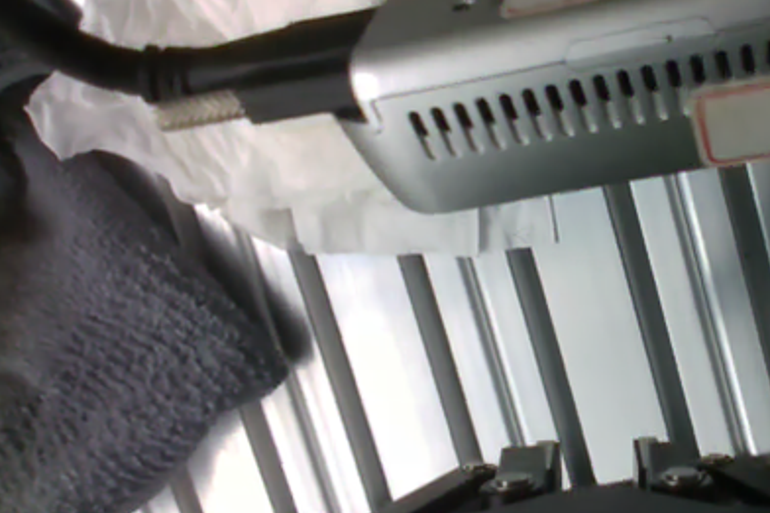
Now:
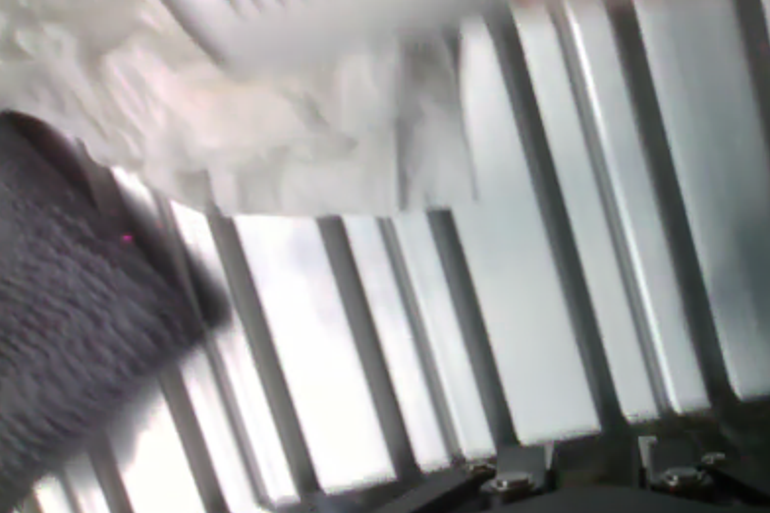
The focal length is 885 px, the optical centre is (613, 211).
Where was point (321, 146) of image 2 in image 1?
hidden
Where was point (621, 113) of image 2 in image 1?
hidden
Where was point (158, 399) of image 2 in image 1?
[237, 429]
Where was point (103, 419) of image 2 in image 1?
[187, 454]
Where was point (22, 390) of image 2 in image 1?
[111, 425]
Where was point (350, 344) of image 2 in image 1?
[427, 380]
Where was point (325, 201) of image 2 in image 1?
[406, 240]
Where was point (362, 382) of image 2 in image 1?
[438, 416]
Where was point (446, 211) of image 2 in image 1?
[526, 250]
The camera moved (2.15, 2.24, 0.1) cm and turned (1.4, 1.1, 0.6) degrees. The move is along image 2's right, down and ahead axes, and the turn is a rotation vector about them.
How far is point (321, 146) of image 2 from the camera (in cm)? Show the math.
In image 1: hidden, so can't triangulate
Estimated depth ≈ 29.9 cm
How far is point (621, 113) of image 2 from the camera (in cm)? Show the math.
In image 1: hidden, so can't triangulate
Estimated depth ≈ 29.4 cm
